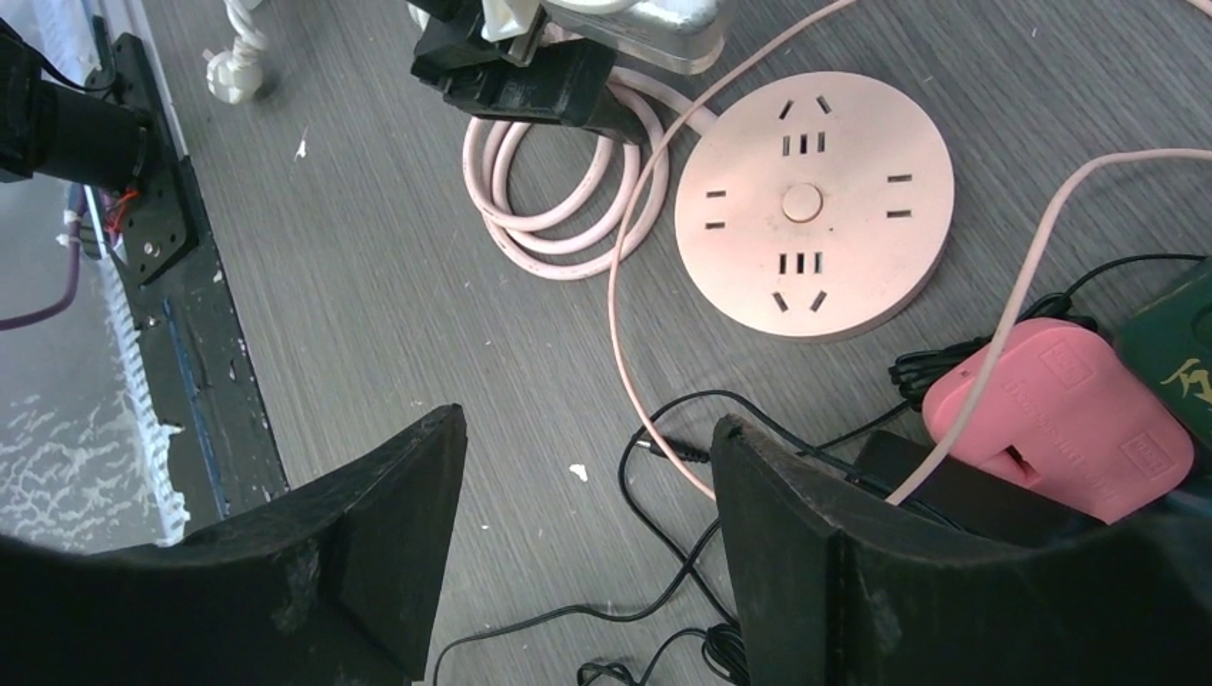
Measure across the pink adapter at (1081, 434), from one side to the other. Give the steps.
Real span ≈ 4.7 cm
Edges: (1052, 499), (1116, 359)
Span in the image = √((1116 - 1052)² + (499 - 359)²) = 154 px
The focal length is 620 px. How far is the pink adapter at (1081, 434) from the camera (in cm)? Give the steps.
Depth = focal length · real span / span in the image = 620 · 4.7 / 154 = 18.9 cm
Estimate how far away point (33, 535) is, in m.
0.507
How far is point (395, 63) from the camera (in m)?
0.364
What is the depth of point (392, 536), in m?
0.098
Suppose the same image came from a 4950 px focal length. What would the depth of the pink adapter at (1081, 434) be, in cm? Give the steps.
Depth = focal length · real span / span in the image = 4950 · 4.7 / 154 = 151.1 cm
